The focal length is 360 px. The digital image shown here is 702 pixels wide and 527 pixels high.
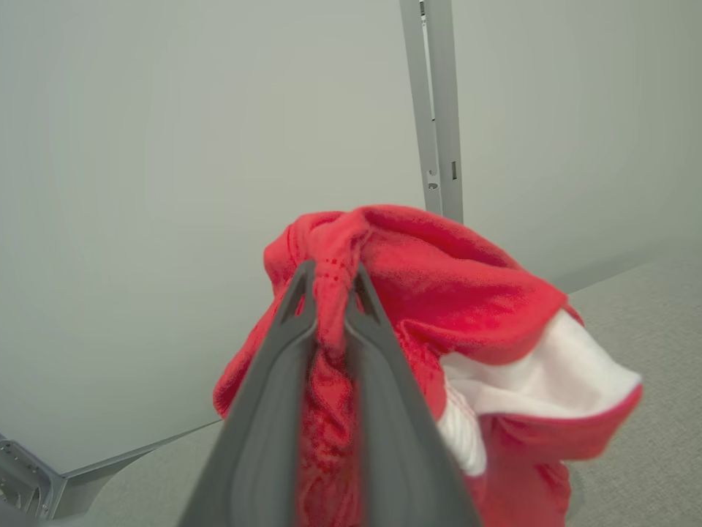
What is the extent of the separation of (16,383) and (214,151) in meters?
0.593

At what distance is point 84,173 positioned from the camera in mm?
485

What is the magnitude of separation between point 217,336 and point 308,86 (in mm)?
480

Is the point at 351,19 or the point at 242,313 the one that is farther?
the point at 242,313

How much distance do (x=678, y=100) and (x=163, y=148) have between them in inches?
37.01

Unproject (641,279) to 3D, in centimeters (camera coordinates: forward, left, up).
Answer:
(55.4, -42.6, -2.3)

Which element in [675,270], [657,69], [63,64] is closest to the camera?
[63,64]

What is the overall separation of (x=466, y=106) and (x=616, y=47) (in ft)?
0.930

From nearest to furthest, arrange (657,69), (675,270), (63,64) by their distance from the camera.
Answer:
(63,64) < (675,270) < (657,69)

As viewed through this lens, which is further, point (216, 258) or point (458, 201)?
point (458, 201)

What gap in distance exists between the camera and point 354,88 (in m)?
0.541

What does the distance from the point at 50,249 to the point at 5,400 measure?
1.187ft

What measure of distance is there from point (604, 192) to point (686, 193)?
0.231m

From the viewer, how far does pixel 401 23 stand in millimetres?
513

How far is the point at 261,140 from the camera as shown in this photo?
537mm

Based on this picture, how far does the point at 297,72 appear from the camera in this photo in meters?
0.506

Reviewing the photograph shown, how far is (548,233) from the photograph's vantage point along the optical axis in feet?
2.580

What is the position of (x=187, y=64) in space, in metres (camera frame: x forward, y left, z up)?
(0.461, 0.224, 0.275)

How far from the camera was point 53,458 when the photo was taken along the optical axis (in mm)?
720

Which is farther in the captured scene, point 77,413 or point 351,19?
point 77,413

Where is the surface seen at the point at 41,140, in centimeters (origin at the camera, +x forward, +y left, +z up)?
(45.0, 43.6, 17.3)

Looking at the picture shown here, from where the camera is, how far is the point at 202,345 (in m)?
0.682

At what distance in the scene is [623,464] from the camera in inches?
13.49
